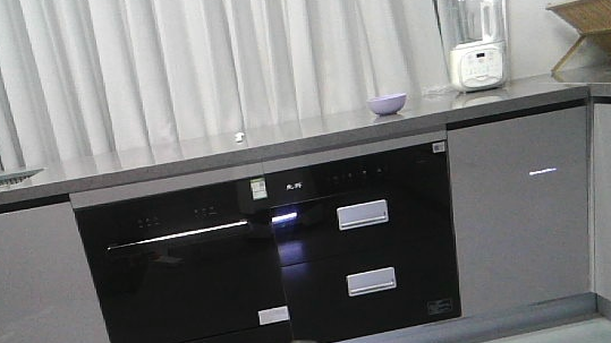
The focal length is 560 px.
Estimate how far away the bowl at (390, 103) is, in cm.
175.8
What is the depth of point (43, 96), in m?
2.23
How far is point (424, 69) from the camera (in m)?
2.32
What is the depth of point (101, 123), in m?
2.26
